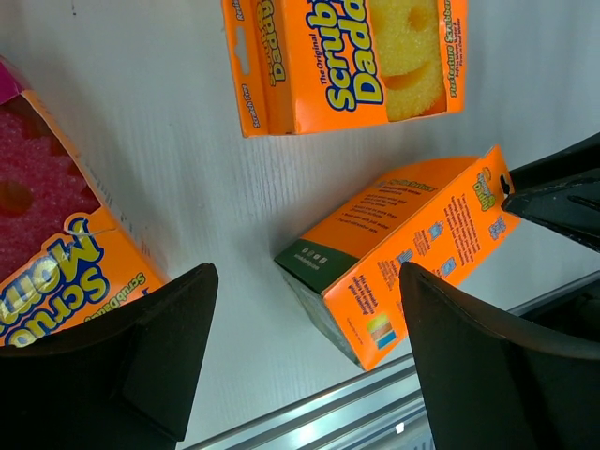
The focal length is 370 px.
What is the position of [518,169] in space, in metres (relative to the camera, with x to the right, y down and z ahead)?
(0.149, -0.039, 0.253)

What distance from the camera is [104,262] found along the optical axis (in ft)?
0.550

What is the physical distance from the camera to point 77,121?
187 millimetres

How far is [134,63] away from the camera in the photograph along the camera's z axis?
0.194m

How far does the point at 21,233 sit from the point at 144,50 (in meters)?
0.112

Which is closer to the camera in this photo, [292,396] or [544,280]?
[292,396]

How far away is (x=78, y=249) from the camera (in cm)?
16.2

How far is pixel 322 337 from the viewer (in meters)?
0.286

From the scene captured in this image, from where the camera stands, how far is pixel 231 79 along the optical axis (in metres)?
0.218

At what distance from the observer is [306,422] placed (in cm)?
29.4

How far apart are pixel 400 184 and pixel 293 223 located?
0.258 feet

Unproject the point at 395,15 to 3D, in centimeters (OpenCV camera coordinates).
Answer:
(5.4, -12.6, 21.7)

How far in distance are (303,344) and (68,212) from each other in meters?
0.185

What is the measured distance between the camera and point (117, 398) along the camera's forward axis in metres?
0.074

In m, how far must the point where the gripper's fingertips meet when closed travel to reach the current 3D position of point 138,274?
0.086

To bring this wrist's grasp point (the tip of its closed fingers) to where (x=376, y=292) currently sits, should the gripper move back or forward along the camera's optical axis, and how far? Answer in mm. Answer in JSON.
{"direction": "forward", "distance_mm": 62}

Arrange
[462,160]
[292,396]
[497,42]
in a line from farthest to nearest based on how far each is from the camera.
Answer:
[497,42] → [292,396] → [462,160]

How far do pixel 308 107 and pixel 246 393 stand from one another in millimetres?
202

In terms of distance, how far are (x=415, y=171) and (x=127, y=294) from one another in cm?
19.8

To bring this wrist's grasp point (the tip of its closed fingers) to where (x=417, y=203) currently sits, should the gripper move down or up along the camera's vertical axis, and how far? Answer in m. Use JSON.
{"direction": "up", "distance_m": 0.032}

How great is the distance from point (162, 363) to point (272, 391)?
0.654 feet

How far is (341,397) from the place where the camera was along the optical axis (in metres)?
0.307

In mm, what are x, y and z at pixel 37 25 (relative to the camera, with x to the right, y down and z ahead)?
(-127, -95, 173)

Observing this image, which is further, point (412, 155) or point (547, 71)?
point (547, 71)

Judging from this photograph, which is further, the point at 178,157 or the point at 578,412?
the point at 178,157

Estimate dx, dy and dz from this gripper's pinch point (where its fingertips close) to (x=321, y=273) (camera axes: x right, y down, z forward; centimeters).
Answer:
(0.8, 0.8, 6.0)

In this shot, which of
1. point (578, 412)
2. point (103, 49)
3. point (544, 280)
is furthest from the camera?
point (544, 280)
